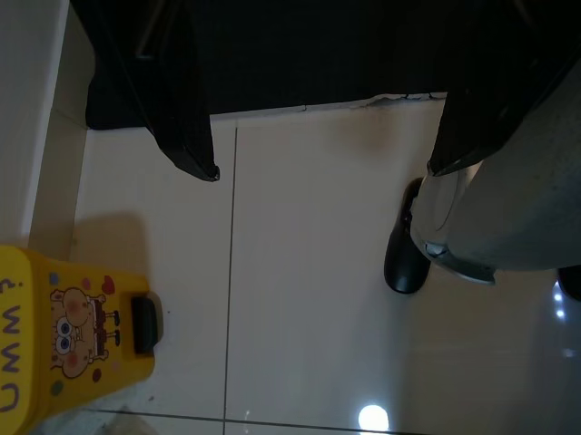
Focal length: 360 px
Camera-to-spot at pixel x=273, y=103 range?
1) 1944mm 2) 597mm 3) 1077mm 4) 331mm
-> 2
Judging from the image, how far is the spot at pixel x=452, y=263 from the yellow SpongeBob container at x=63, y=335?
1) 357mm 2) 123mm 3) 210mm 4) 607mm
-> 1
Say how far the spot at pixel x=448, y=113 is from the spot at pixel x=273, y=103.
1) 135mm 2) 531mm 3) 268mm 4) 1054mm
-> 2
The spot at pixel x=160, y=32 and the spot at pixel x=305, y=107: distance?
1) 1200mm 2) 556mm
-> 2
What's the z-distance of the yellow SpongeBob container at x=63, y=335 from the camera?
1) 202mm 2) 348mm
-> 2
quick check: the spot at pixel x=305, y=107 or the spot at pixel x=448, y=113 closer to cam?
1) the spot at pixel x=448, y=113 2) the spot at pixel x=305, y=107
-> 1
how far away is the spot at pixel x=452, y=263 from the camera in this shot
1) 227mm 2) 400mm
-> 1
